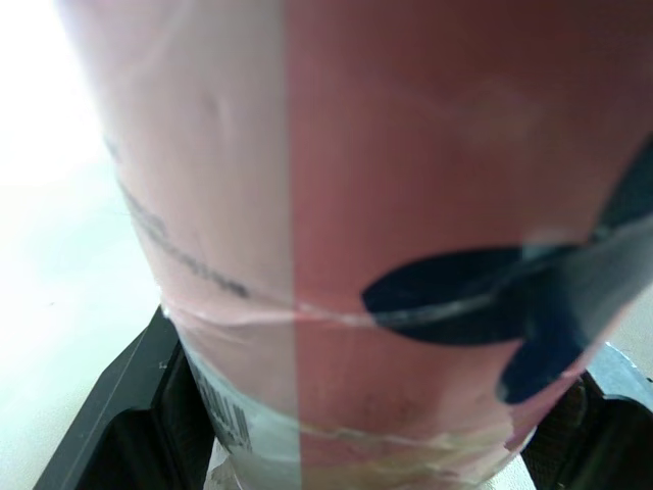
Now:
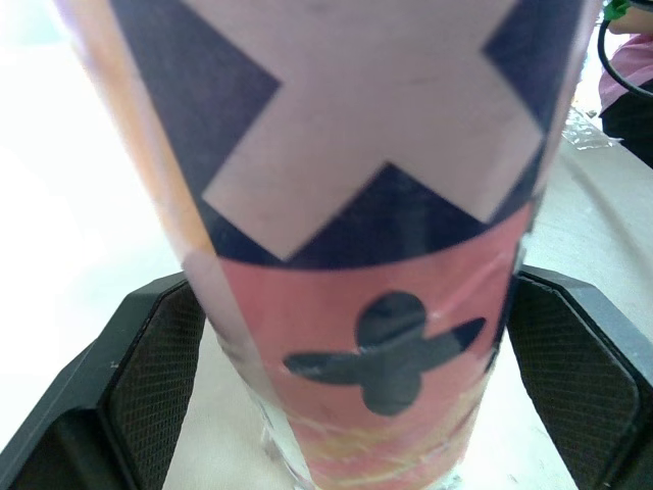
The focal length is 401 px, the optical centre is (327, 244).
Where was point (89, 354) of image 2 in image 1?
on the gripper
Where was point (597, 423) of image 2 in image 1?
on the gripper
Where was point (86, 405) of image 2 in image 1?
on the gripper
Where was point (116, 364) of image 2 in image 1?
on the gripper
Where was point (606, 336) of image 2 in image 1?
on the gripper
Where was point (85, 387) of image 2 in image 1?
on the gripper
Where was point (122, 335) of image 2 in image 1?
on the gripper
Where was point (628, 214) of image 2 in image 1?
out of view
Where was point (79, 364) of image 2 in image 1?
on the gripper
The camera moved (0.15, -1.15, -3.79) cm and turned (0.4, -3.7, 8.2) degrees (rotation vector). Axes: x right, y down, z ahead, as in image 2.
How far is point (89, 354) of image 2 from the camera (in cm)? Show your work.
Same point in image 1: it moves with the camera, so can't triangulate
Depth by eye ≈ 6.2 cm
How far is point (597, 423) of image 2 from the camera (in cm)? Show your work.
Same point in image 1: it moves with the camera, so can't triangulate
Depth by eye ≈ 6.3 cm
